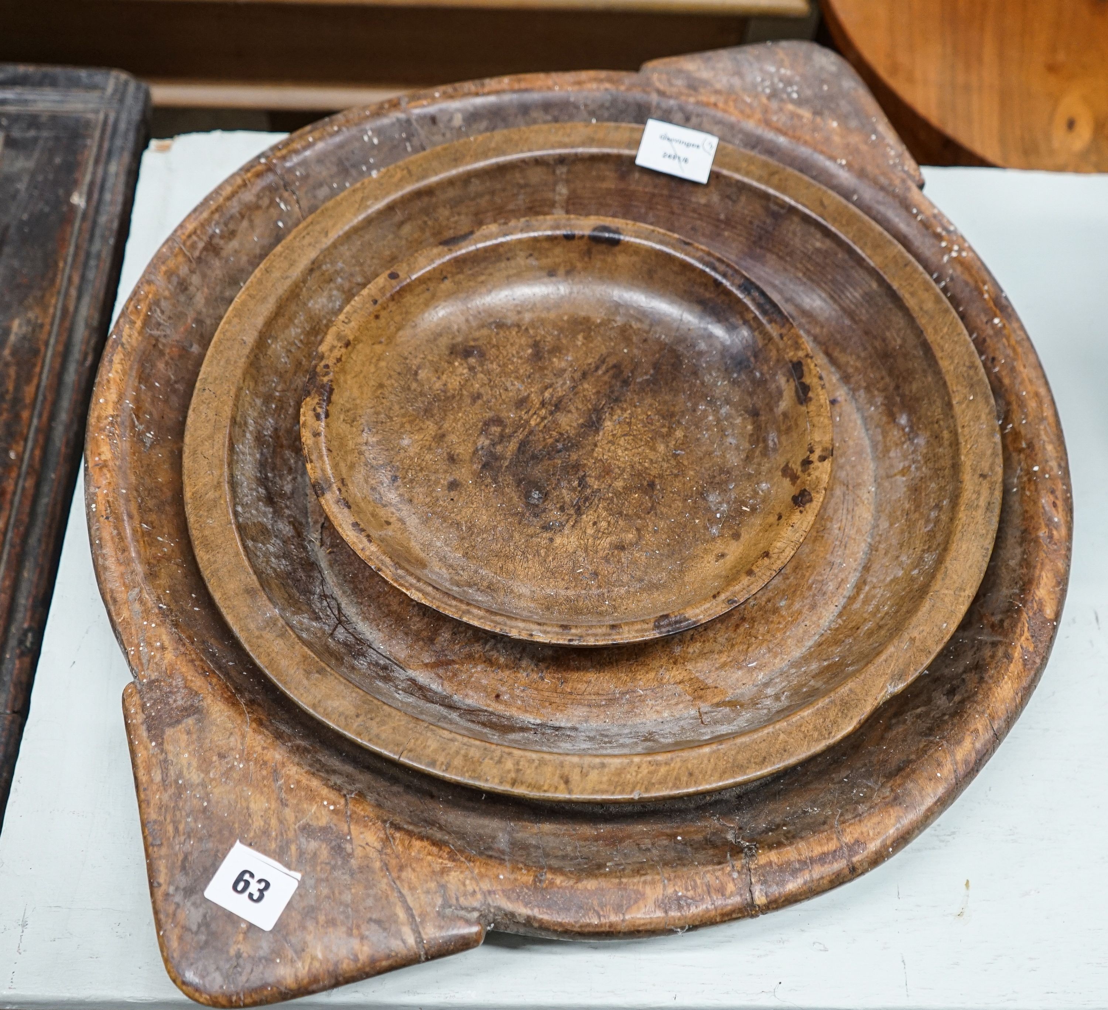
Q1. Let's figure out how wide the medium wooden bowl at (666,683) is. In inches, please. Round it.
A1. approximately 15 in

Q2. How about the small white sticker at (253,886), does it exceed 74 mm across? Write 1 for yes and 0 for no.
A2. 0

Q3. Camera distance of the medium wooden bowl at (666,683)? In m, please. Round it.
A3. approximately 0.67 m

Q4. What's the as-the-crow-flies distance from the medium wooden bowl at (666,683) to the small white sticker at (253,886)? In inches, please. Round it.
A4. approximately 8 in

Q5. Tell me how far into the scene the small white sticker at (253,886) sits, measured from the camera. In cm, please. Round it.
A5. approximately 59 cm

